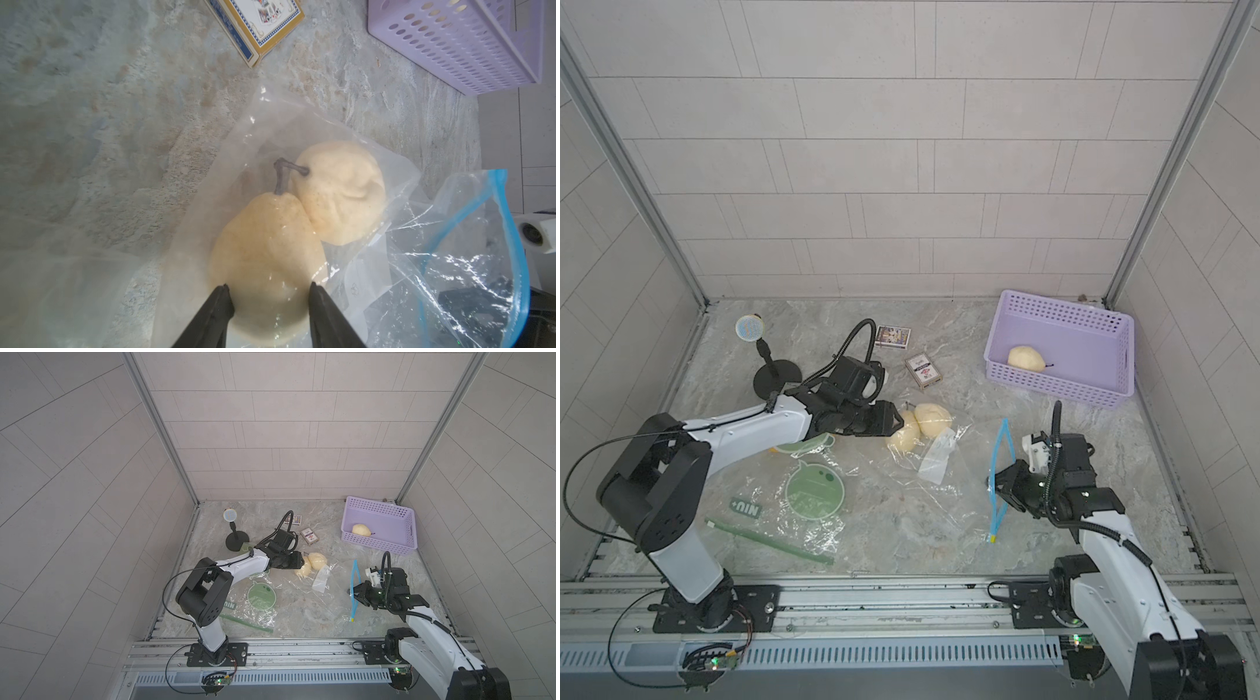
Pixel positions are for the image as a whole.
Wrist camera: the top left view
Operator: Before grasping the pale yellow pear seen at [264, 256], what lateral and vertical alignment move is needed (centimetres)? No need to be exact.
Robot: left: 0, then up: 2
